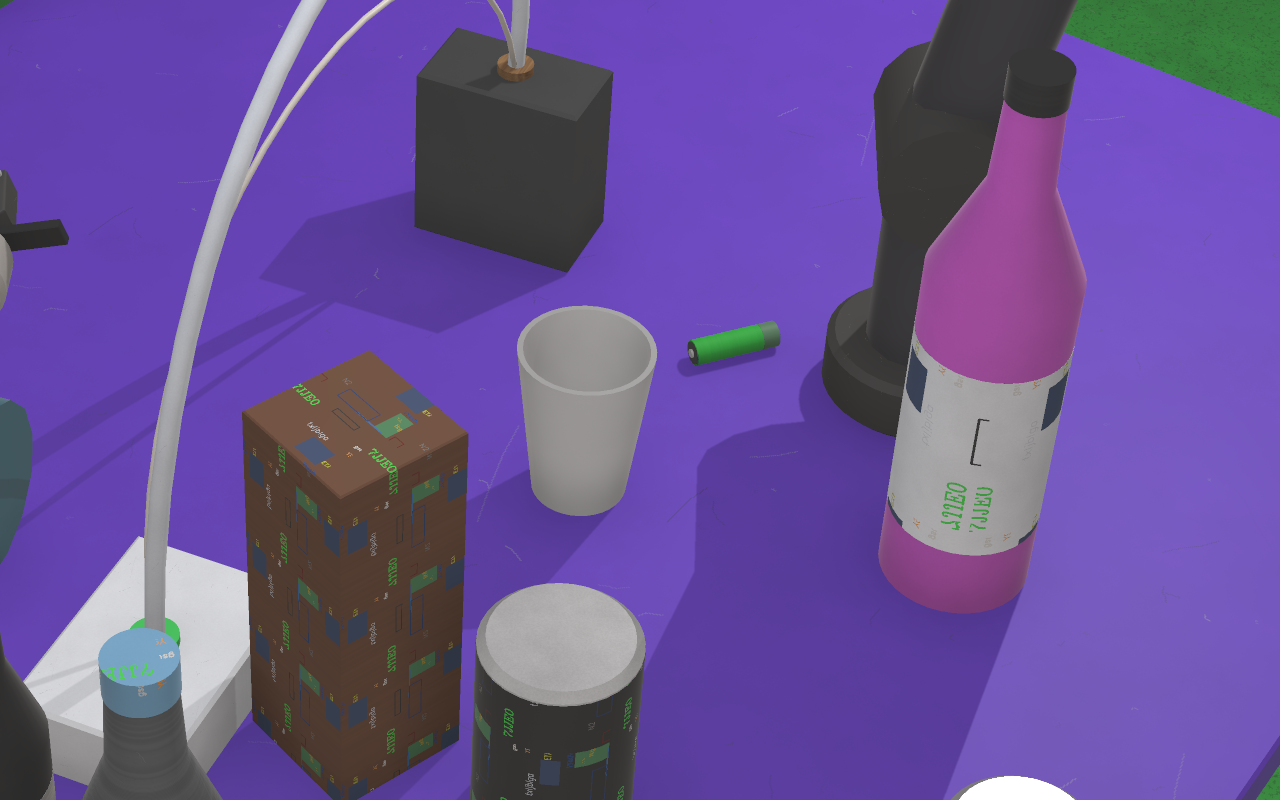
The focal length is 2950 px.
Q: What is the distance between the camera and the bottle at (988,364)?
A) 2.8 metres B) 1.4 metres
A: B)
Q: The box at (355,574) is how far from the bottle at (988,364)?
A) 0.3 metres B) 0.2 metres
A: A)
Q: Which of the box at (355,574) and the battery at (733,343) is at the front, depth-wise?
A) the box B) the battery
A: A)
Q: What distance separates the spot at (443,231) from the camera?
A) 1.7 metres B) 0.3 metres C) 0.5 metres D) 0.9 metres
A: A)
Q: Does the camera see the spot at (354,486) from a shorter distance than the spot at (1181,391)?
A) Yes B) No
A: A)
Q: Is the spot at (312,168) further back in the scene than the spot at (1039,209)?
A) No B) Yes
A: B)
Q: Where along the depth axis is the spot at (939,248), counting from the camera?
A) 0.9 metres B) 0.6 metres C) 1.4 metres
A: C)
